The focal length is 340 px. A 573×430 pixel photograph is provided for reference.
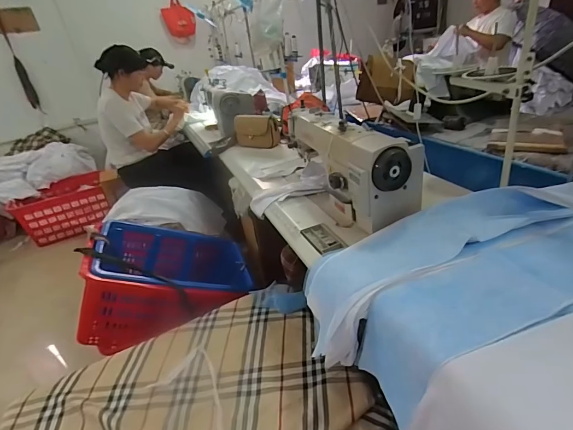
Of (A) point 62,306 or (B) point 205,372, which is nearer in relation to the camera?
(B) point 205,372

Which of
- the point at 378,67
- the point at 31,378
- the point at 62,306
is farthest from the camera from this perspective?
the point at 62,306

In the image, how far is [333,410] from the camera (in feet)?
2.48

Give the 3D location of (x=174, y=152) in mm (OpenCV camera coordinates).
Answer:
(-723, -405, 2289)

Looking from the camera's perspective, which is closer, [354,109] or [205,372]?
[205,372]

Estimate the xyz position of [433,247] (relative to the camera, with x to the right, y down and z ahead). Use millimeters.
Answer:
(293, 64, 657)

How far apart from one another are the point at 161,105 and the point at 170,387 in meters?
2.02

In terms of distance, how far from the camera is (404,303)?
0.56 metres

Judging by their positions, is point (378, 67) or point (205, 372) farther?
point (378, 67)

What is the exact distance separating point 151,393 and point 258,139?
1.02 meters

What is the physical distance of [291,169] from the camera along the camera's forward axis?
1.24 meters

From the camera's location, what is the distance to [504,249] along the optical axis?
24.98 inches

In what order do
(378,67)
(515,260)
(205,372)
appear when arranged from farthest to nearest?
(378,67), (205,372), (515,260)

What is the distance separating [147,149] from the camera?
2012 mm

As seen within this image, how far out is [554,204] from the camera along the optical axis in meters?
0.74

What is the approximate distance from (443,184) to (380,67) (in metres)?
0.71

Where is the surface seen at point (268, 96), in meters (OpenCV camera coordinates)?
(-0.101, -0.718, 2.082)

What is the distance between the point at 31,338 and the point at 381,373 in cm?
188.9

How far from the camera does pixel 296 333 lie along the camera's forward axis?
3.192 ft

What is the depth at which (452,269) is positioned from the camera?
1.967ft

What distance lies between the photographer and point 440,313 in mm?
521

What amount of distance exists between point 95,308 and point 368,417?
0.91 metres

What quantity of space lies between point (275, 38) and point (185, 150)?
3.426 ft
